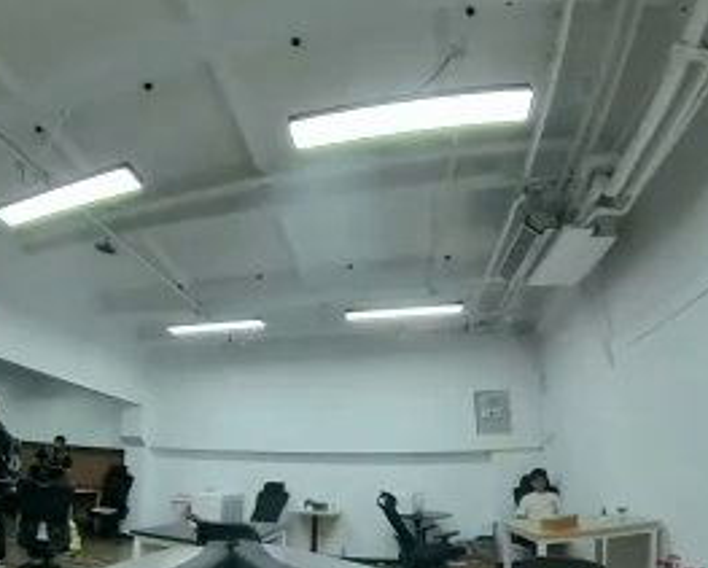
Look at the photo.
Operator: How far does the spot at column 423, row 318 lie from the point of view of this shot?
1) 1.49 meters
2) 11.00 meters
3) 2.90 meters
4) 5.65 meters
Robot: 4) 5.65 meters
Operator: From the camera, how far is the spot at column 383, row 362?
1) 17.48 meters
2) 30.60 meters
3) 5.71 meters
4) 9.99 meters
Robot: 3) 5.71 meters
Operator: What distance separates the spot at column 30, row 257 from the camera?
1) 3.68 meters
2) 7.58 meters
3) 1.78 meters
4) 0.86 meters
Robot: 1) 3.68 meters
